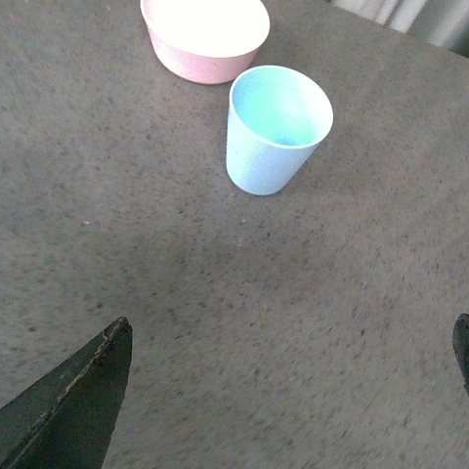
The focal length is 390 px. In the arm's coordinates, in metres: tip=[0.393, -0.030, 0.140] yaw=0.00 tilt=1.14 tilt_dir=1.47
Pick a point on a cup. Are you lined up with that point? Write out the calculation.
Cup: pixel (279, 109)
Where the gripper would land if lowered straight down: (200, 431)
Error right in the image ≈ 0.032 m
Error up in the image ≈ 0.231 m
Image right, in the arm's axes = (cos(yaw), sin(yaw)) = (cos(0.00), sin(0.00)) = (1.000, 0.000)
Image up, in the arm's axes = (-sin(yaw), cos(yaw)) = (0.000, 1.000)
Move = error right × image right + error up × image up = 0.032 × (1.000, 0.000) + 0.231 × (0.000, 1.000) = (0.032, 0.231) m
New position = tip + move = (0.393, -0.030) + (0.032, 0.231) = (0.425, 0.201) m
Length of the move = √(0.032² + 0.231²) = 0.233 m
Lined up (within 0.02 m)? 0.233 ≥ 0.02, so no
